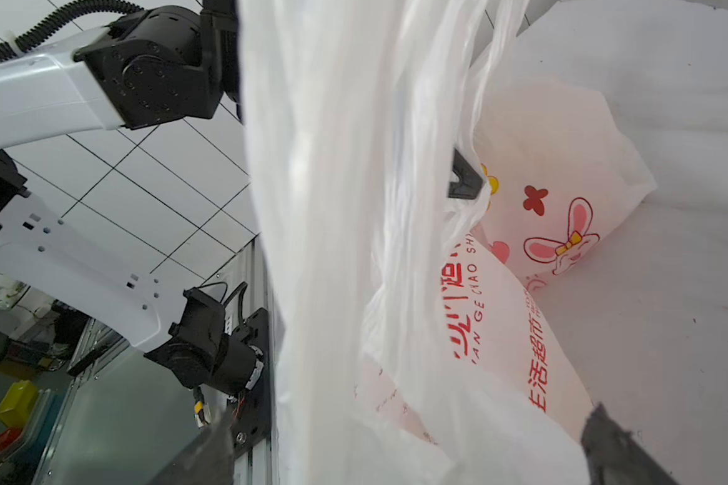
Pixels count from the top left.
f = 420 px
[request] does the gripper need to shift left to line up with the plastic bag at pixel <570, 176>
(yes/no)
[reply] No
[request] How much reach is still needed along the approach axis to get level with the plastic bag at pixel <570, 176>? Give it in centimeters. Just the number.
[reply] 27.4
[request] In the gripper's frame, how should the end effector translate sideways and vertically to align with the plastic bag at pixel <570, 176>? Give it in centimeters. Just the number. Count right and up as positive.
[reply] (14.0, -5.3)
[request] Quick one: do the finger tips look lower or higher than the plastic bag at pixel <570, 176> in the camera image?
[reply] Lower
